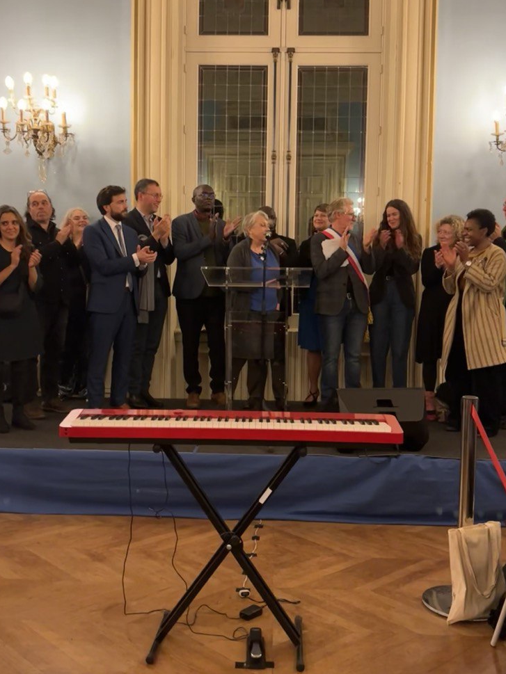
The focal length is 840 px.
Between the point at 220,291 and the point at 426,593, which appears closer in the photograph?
the point at 426,593

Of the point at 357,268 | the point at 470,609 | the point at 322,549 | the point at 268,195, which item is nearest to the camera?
the point at 470,609

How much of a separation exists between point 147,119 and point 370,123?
1710mm

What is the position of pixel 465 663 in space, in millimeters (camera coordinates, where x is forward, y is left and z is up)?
(2939, -732, -1123)

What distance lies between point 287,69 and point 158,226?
6.22 feet

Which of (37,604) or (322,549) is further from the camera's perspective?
(322,549)

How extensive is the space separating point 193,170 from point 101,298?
1.84 m

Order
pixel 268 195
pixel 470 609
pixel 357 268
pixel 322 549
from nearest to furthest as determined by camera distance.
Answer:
pixel 470 609, pixel 322 549, pixel 357 268, pixel 268 195

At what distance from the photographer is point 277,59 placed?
6.41m

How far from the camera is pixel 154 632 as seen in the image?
122 inches

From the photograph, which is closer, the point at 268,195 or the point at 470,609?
the point at 470,609

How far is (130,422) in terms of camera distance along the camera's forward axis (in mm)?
2858

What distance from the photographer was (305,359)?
6386 millimetres

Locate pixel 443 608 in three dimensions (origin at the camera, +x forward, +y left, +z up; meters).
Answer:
(3.34, -0.74, -1.07)

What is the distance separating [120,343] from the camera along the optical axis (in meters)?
5.26

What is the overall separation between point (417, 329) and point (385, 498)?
1658mm

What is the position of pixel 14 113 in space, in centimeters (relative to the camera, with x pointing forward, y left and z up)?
(637, 182, 171)

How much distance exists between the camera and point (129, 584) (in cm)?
353

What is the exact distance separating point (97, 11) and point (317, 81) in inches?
68.6

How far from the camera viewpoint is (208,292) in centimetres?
559

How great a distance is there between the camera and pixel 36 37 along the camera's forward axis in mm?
6281

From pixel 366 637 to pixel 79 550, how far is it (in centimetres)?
148

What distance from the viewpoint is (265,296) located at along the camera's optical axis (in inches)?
187
